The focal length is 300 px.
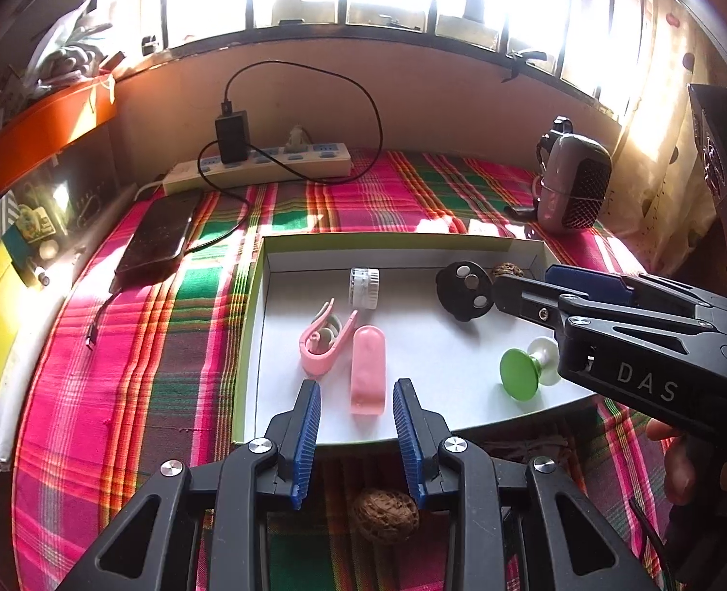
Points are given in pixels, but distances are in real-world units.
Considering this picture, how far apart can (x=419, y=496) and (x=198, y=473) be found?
0.202 feet

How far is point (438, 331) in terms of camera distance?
7.79 inches

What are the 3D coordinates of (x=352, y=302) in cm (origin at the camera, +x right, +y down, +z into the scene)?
(-0.7, 0.4, 19.4)

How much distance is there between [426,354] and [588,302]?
0.369 ft

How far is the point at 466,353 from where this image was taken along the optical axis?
18.7cm

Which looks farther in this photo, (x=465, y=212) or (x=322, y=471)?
(x=465, y=212)

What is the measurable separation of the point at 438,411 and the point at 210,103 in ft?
1.63

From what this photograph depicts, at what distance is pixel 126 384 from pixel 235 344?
0.09 meters

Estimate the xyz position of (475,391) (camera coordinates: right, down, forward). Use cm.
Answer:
(6.9, 5.8, 16.8)

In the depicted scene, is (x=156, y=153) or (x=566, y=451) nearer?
(x=566, y=451)

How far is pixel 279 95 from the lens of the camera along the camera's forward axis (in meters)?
0.37

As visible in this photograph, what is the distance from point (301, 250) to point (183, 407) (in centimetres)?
13.6

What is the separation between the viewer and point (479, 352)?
0.19 m

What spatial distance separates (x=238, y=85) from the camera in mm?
341

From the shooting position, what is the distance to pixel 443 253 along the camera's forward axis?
23.1 centimetres

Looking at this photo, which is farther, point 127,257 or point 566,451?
point 127,257

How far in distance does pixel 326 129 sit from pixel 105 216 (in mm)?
370

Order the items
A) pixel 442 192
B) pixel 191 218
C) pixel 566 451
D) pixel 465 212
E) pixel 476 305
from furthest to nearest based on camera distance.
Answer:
pixel 442 192
pixel 465 212
pixel 191 218
pixel 476 305
pixel 566 451

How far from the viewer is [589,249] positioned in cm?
31.5

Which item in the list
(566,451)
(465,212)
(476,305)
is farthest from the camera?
(465,212)

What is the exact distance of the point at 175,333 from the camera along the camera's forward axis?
0.18 meters

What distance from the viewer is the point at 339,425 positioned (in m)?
0.15

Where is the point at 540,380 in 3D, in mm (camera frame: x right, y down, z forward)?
(111, 51, 158)
